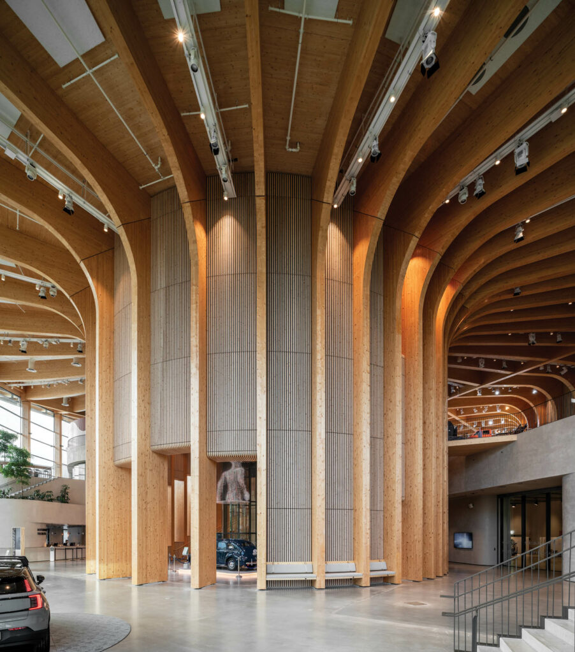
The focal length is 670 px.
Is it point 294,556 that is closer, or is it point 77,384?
point 294,556

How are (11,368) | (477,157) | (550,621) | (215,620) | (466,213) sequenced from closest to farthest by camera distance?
(550,621), (215,620), (477,157), (466,213), (11,368)

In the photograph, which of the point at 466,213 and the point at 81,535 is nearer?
the point at 466,213

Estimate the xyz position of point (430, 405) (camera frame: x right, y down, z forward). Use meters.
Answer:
(4.40, 2.44, 20.50)

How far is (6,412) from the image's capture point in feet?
142

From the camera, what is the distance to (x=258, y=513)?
53.2 feet

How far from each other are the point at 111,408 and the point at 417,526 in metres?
9.50

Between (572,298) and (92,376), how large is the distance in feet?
57.1

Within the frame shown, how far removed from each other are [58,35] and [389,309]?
35.2 ft

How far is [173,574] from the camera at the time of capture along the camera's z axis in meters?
20.3

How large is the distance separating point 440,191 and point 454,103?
372cm

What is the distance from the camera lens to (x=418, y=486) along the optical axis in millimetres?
18531

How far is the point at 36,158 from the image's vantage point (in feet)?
55.3

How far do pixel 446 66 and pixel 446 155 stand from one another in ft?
13.1

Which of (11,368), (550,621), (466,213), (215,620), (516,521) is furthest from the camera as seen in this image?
(11,368)

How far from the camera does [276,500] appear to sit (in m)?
16.4

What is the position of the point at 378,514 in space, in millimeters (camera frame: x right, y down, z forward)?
(2395, 4966, 17562)

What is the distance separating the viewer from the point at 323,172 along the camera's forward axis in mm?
16109

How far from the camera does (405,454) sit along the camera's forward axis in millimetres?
19000

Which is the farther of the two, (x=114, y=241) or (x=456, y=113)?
(x=114, y=241)

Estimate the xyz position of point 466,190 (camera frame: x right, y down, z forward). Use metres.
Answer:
(4.60, -3.47, 17.06)

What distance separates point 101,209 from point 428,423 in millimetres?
11717

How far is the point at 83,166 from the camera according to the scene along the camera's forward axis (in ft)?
50.7
